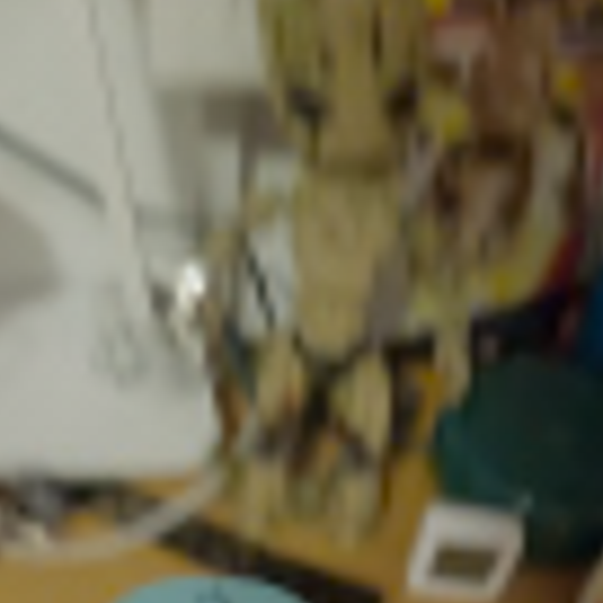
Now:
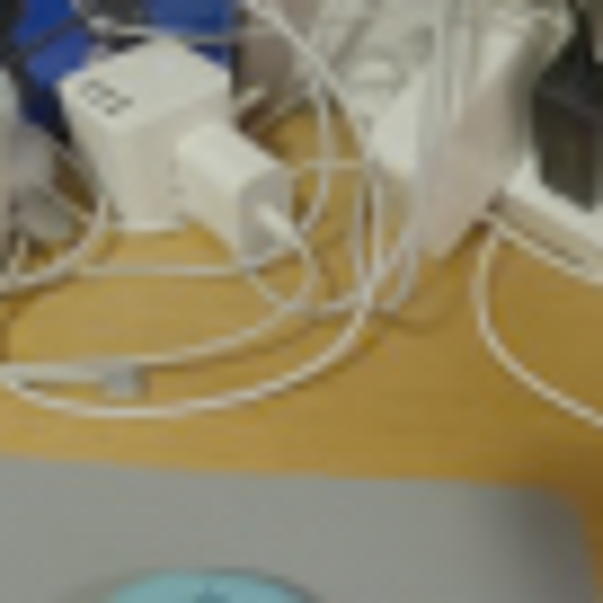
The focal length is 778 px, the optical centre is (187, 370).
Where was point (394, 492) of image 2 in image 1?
out of view
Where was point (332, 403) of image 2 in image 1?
out of view
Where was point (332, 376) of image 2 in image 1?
out of view
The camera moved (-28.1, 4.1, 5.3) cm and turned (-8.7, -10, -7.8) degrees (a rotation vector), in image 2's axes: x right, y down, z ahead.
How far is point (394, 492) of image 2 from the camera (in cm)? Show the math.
In image 1: out of view, so can't triangulate
Depth: about 24.7 cm
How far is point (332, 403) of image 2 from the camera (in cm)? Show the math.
In image 1: out of view, so can't triangulate
Depth: about 27.4 cm
